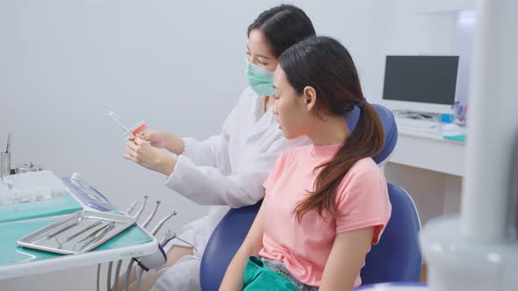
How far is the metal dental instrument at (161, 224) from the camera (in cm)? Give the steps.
Opposite edges: (151, 234), (174, 211)
True size ≈ 10.5 cm
Size in pixels = √((174 − 151)² + (234 − 211)²) = 33 px
Focal length ≈ 520 px
Distance from the camera = focal length × true size ÷ size in pixels = 520 × 10.5 ÷ 33 = 165.5 cm
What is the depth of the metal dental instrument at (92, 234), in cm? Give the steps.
Opposite edges: (76, 242), (111, 225)
True size ≈ 9.2 cm
Size in pixels = √((111 − 76)² + (242 − 225)²) = 39 px
Distance from the camera = focal length × true size ÷ size in pixels = 520 × 9.2 ÷ 39 = 122.7 cm
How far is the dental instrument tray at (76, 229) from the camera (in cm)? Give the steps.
Opposite edges: (16, 242), (136, 221)
True size ≈ 29.4 cm
Size in pixels = √((136 − 16)² + (242 − 221)²) = 122 px
Distance from the camera = focal length × true size ÷ size in pixels = 520 × 29.4 ÷ 122 = 125.3 cm
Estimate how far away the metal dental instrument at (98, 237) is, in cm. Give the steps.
Opposite edges: (79, 249), (114, 223)
True size ≈ 10.6 cm
Size in pixels = √((114 − 79)² + (249 − 223)²) = 44 px
Distance from the camera = focal length × true size ÷ size in pixels = 520 × 10.6 ÷ 44 = 125.3 cm
